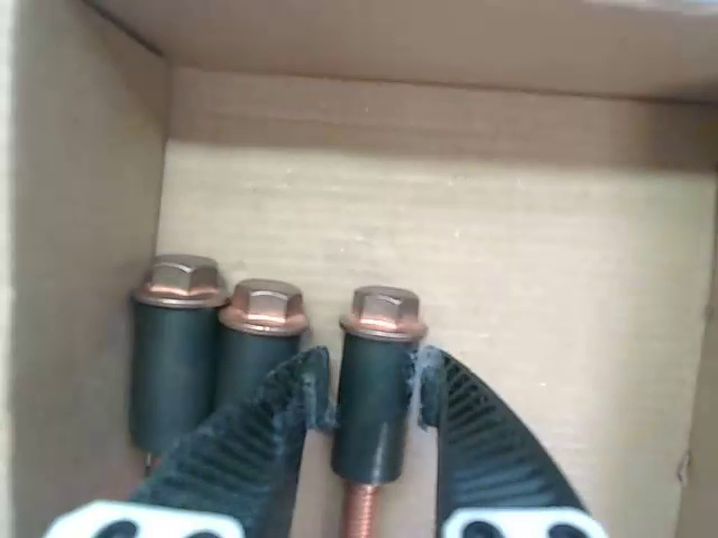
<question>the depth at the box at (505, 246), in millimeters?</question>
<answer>roughly 132 millimeters</answer>
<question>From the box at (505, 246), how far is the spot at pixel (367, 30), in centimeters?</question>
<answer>roughly 6.4 centimeters</answer>
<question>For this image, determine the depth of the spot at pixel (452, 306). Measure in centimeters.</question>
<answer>roughly 13.3 centimeters</answer>
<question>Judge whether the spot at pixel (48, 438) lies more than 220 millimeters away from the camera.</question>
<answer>no</answer>
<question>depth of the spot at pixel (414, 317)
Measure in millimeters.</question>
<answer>roughly 118 millimeters</answer>
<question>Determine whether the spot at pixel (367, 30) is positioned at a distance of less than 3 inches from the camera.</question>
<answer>no</answer>
